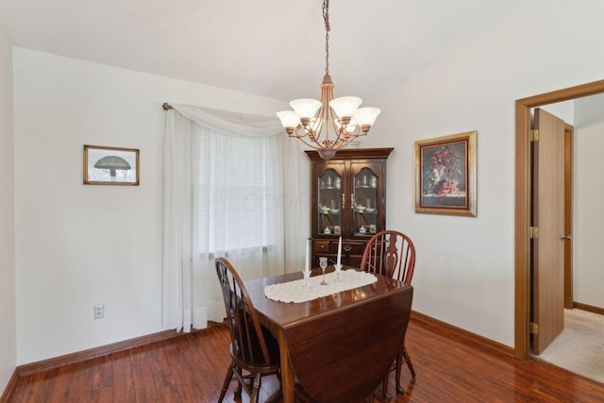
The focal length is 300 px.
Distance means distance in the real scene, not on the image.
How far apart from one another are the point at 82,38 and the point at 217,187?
153 centimetres

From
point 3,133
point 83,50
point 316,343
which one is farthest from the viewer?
point 83,50

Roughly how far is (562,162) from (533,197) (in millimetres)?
596

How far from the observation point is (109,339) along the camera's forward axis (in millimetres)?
2510

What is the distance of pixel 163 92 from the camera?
107 inches

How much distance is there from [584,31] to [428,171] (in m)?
1.46

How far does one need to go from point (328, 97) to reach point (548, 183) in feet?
6.45

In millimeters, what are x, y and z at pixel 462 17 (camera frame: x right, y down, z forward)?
(1299, -1486, 2436)

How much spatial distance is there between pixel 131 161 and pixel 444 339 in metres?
3.16

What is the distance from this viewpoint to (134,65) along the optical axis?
2516mm

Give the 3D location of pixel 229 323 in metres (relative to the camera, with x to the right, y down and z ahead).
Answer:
(-0.41, 0.69, 1.71)

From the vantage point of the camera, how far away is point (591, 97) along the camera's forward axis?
3.19 meters

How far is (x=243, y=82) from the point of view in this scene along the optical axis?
301 centimetres

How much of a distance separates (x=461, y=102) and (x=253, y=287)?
2.45 metres

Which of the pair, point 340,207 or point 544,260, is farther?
point 340,207

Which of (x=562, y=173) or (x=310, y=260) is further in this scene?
(x=310, y=260)

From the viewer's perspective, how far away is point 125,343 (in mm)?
2562

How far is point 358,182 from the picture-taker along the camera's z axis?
3.50 meters

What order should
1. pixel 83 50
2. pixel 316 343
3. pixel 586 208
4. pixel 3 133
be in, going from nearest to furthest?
1. pixel 316 343
2. pixel 3 133
3. pixel 83 50
4. pixel 586 208

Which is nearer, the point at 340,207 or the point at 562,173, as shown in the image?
the point at 562,173

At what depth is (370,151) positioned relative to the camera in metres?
3.37

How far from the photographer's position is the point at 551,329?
2.61 metres

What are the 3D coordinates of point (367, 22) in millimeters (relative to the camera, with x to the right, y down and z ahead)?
(532, -1453, 2445)
